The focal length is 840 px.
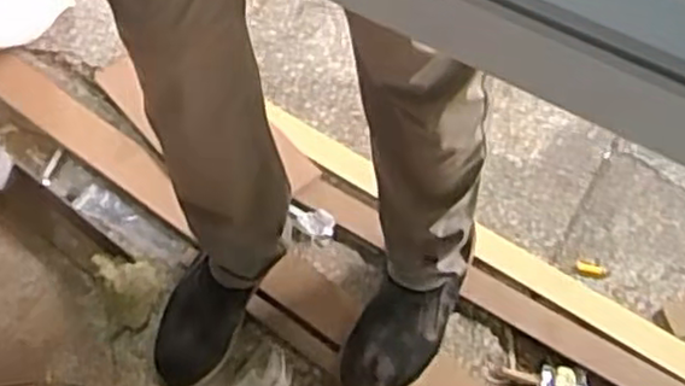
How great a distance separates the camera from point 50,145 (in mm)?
1212

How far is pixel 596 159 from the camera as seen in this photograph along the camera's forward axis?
118.9 centimetres

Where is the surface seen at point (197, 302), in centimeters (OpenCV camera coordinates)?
(-18.0, 13.4, 103.1)

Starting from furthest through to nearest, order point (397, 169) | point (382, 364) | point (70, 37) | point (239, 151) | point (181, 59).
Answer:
1. point (70, 37)
2. point (382, 364)
3. point (397, 169)
4. point (239, 151)
5. point (181, 59)

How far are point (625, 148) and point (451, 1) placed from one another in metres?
1.102

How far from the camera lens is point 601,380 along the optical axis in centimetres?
104.4

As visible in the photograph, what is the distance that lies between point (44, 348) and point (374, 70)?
2.032 ft

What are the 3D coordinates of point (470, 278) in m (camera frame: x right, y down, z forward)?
(0.164, 0.108, 1.101)

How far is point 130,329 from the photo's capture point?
107.7 centimetres

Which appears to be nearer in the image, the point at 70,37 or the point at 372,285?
the point at 372,285

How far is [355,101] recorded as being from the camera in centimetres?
123.3

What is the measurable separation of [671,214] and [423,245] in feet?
1.306

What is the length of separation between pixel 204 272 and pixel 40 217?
28.5 centimetres

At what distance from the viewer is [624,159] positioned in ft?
3.886

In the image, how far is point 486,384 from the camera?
104.2 centimetres

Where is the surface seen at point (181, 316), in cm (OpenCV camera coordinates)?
(-19.9, 15.2, 103.0)

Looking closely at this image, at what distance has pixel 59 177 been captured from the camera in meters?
1.165

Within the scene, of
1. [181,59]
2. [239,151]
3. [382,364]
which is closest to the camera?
[181,59]

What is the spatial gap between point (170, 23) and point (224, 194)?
0.285 metres

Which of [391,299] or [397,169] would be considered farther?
[391,299]

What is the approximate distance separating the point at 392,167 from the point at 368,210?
272mm

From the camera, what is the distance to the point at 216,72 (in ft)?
2.238

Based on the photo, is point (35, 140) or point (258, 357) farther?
point (35, 140)
